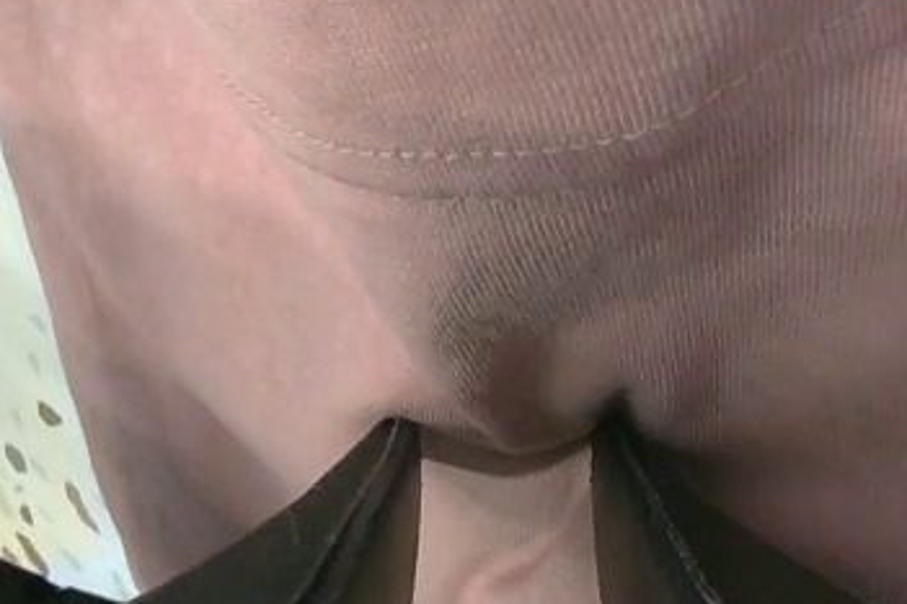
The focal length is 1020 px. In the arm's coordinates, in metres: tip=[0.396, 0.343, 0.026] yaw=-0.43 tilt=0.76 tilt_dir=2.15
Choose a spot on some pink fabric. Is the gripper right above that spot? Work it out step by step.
Pink fabric: at (784, 65)
Where the gripper would land: (506, 433)
Offset right in the image ≈ 0.034 m
Offset up in the image ≈ 0.060 m
Image right, in the arm's axes = (cos(yaw), sin(yaw)) = (cos(-0.43), sin(-0.43)) = (0.909, -0.417)
Image up, in the arm's axes = (-sin(yaw), cos(yaw)) = (0.417, 0.909)
Move = offset right × image right + offset up × image up = 0.034 × (0.909, -0.417) + 0.060 × (0.417, 0.909) = (0.056, 0.040) m
Target = tip + move = (0.396, 0.343) + (0.056, 0.040) = (0.452, 0.383) m
Distance to move = √(0.056² + 0.040²) = 0.069 m
Lined up (within 0.02 m)? 0.069 ≥ 0.02, so no
